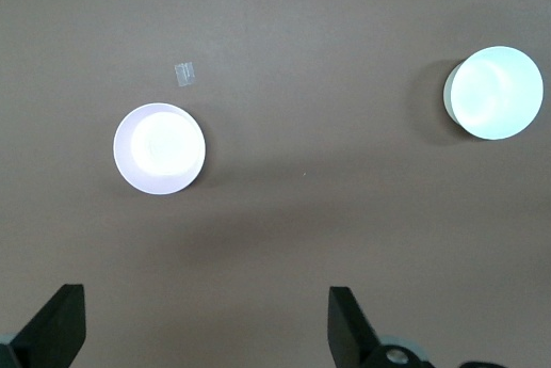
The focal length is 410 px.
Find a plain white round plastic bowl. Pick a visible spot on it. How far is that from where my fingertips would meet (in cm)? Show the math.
Where the fingertips would meet: at (208, 294), depth ≈ 16.4 cm
Plain white round plastic bowl: at (495, 88), depth ≈ 54.1 cm
Ahead = object depth - fingertip depth = 54.1 - 16.4 = 37.7 cm
Right of the fingertips ≈ 35.4 cm
Down from the fingertips ≈ -12.8 cm
Distance = sqrt(ahead^2 + right^2 + down^2) = sqrt(37.7^2 + 35.4^2 + (-12.8)^2) = 53.3 cm
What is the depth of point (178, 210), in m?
0.587
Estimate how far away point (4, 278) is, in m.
0.601
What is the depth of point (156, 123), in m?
0.569
